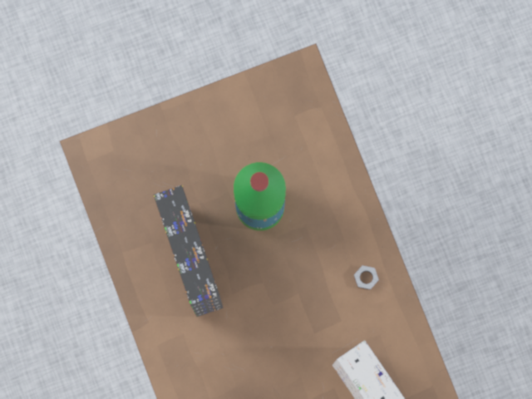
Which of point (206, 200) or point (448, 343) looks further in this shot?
point (448, 343)

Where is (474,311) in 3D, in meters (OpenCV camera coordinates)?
(0.473, 0.254, 4.029)

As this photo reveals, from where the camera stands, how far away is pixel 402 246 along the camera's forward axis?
4.05m

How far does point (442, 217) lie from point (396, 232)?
4.35 inches

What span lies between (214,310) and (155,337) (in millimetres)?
116

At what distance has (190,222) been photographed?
291.6 cm

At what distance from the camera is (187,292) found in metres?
2.90

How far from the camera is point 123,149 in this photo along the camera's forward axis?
126.50 inches

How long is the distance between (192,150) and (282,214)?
0.679ft

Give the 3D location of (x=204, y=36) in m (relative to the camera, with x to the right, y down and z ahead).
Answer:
(-0.144, -0.377, 4.117)

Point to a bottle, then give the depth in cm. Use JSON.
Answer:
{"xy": [259, 195], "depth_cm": 292.0}

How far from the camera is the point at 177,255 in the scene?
114.49 inches

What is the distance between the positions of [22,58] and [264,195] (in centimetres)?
135.2

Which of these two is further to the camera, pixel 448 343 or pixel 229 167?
pixel 448 343

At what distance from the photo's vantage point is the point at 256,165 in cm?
295.7

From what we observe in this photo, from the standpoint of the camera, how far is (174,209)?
9.576 ft

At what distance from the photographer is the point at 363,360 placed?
2.94 m

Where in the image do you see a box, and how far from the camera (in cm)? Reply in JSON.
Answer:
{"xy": [188, 251], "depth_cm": 290.9}
